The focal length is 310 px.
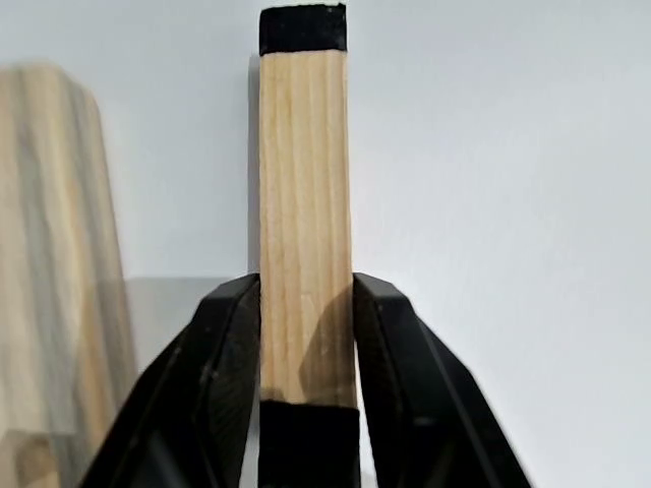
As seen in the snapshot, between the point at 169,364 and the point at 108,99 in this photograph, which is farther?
the point at 108,99

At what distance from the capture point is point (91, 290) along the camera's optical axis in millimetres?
99

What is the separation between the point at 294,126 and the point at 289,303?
5.6 cm

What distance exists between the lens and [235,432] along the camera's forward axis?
70mm

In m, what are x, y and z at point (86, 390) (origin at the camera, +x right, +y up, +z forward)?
(-0.071, -0.040, 0.094)

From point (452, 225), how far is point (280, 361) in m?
0.079

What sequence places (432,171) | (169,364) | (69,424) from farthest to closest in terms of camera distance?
(432,171) → (69,424) → (169,364)

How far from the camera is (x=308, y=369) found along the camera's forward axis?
0.298 ft

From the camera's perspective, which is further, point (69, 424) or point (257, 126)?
point (257, 126)

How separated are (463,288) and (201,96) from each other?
123mm

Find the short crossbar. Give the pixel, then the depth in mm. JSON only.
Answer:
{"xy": [304, 183], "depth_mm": 96}

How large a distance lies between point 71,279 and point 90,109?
0.214 feet

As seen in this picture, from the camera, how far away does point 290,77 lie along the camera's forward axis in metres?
0.099

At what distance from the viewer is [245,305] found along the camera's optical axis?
0.260ft

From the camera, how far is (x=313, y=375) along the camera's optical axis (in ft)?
0.297

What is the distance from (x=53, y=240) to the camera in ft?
0.308

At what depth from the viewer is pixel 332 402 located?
8.9 centimetres

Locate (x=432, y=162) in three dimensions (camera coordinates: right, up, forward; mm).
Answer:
(43, 38, 117)
